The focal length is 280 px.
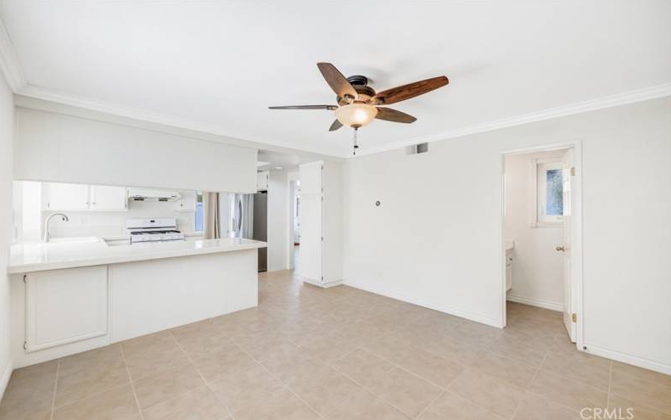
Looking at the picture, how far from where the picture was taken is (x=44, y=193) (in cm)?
424

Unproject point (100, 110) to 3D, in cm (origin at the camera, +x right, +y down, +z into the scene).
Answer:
(-245, -103, 290)

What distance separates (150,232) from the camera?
5062 millimetres

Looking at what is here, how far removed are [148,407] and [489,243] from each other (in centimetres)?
378

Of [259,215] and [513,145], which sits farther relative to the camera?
[259,215]

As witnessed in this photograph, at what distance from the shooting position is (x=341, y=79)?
1.86m

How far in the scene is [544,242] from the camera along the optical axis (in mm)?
4183

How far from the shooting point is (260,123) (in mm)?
3524

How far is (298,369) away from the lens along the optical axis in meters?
2.50

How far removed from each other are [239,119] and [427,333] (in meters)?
3.40

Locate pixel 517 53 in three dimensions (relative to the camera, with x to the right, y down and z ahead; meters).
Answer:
(1.29, -1.11, 1.98)

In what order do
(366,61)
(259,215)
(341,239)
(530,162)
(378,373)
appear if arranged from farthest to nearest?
(259,215) > (341,239) > (530,162) > (378,373) > (366,61)

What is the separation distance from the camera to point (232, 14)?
5.30 ft

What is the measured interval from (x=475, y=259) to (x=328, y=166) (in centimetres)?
294

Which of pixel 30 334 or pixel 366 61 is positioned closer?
pixel 366 61

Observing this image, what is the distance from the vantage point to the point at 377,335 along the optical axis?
126 inches

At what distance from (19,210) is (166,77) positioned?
268 centimetres

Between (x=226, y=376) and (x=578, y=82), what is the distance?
396 cm

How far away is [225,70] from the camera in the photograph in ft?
7.35

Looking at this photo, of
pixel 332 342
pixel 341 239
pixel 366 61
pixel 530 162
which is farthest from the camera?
pixel 341 239

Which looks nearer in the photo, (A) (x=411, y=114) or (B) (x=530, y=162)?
(A) (x=411, y=114)

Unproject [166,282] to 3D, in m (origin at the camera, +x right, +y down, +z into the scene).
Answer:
(-2.03, 0.88, 3.33)

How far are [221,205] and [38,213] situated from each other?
271cm
